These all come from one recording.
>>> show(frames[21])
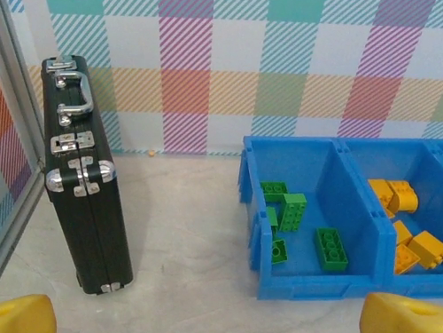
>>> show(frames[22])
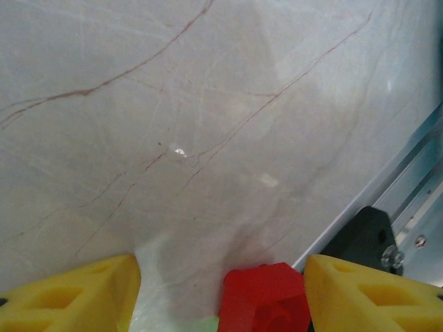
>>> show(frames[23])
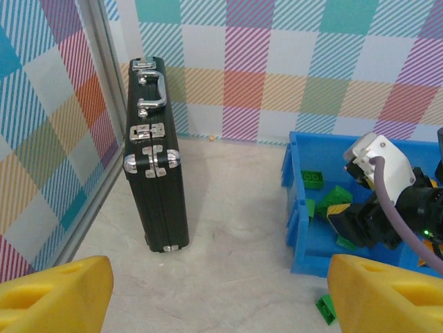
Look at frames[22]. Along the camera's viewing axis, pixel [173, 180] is 0.09m out.
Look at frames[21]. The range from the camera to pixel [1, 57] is 0.56m.
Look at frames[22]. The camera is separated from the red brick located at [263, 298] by 0.10m.
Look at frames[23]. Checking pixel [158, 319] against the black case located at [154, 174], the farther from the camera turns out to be pixel [158, 319].
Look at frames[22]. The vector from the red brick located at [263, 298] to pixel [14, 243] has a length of 0.08m.
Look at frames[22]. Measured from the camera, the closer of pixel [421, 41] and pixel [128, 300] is pixel [128, 300].
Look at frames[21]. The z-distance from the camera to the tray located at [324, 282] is 0.43m.
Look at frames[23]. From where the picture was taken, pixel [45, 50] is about 0.43m away.
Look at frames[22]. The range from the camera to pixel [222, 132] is 0.10m.
